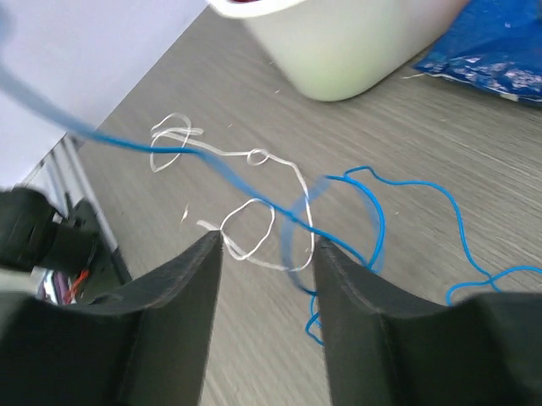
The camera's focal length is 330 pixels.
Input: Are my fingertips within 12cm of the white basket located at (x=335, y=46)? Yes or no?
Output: No.
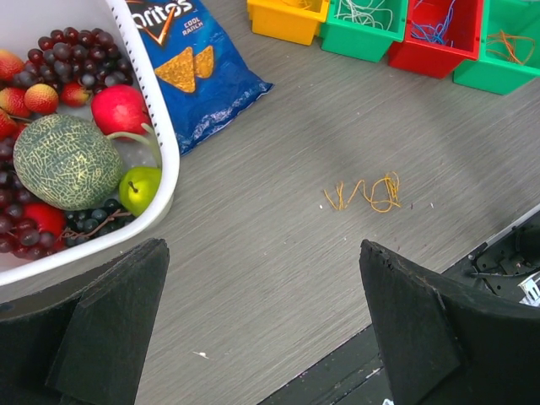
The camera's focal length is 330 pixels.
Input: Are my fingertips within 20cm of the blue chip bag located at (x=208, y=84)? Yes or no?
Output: No.
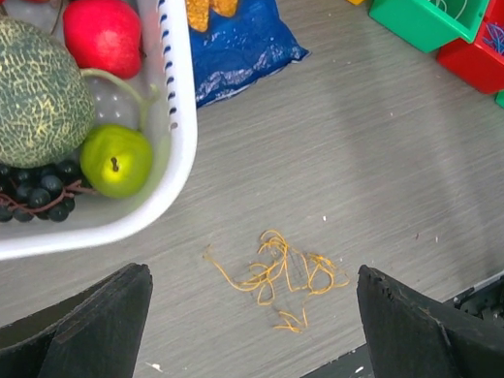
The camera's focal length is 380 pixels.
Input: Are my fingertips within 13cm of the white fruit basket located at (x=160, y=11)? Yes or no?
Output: No.
